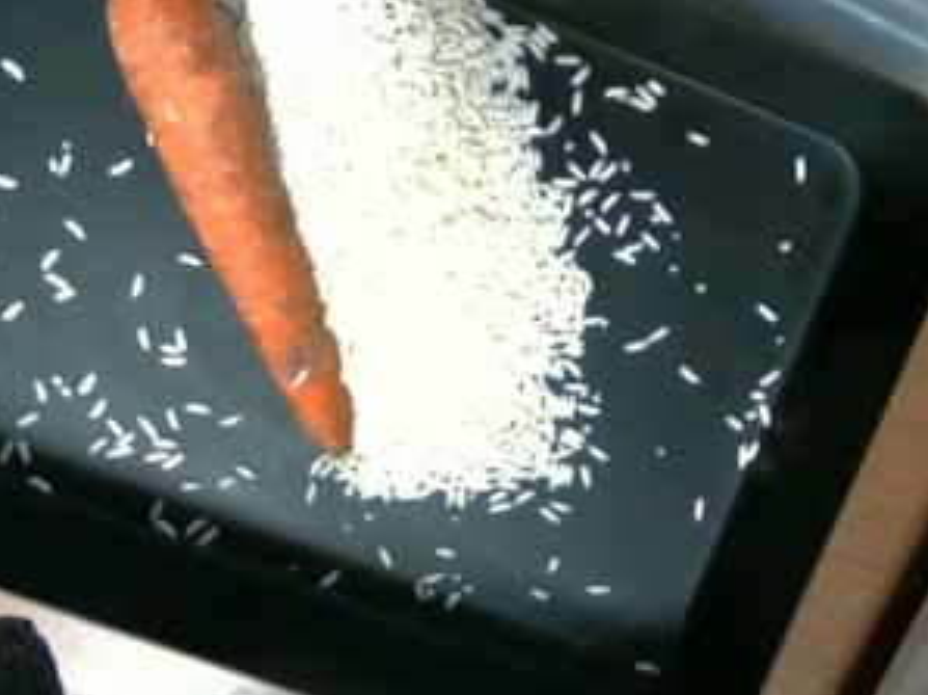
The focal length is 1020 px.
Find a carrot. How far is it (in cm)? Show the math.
Pixel: (179, 54)
Endpoints: (196, 230), (286, 194)
Size in the image = √((286 − 196)² + (230 − 194)²) = 97 px
Actual size ≈ 2.4 cm
Distance from the camera = focal length × actual size ÷ size in the image = 1020 × 2.4 ÷ 97 = 25.2 cm
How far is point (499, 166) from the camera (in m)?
0.271
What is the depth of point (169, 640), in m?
0.243
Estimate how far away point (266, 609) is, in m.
0.269
